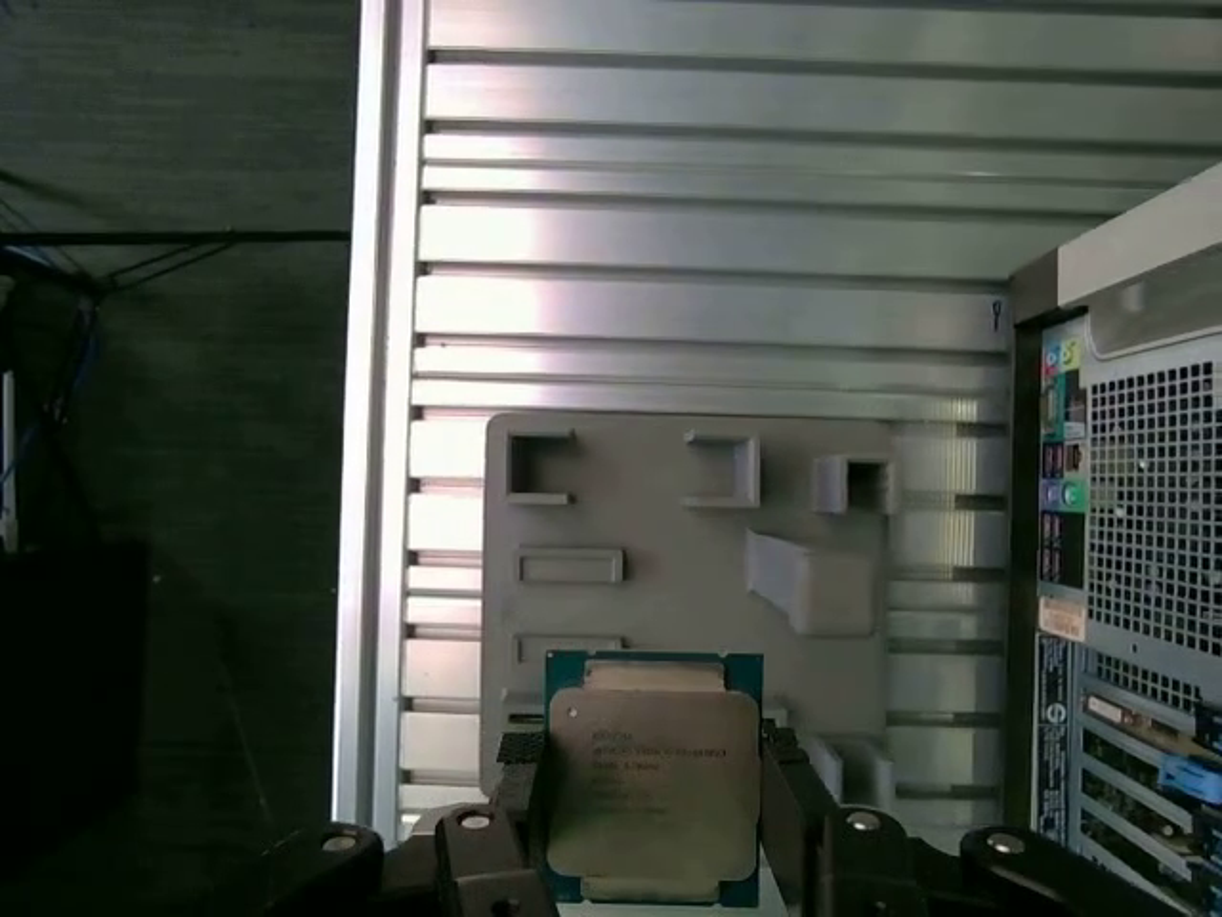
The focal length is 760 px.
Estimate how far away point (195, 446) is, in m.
1.272
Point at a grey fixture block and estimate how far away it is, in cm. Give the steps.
Position in the image: (821, 587)
Endpoints: (799, 635), (817, 547)
Size in pixels = √((817 - 799)² + (635 - 547)²) = 90 px
Real size ≈ 3.2 cm
Depth = focal length · real size / size in pixels = 760 · 3.2 / 90 = 27.0 cm
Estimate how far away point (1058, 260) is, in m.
0.359
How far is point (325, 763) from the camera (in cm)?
125.5
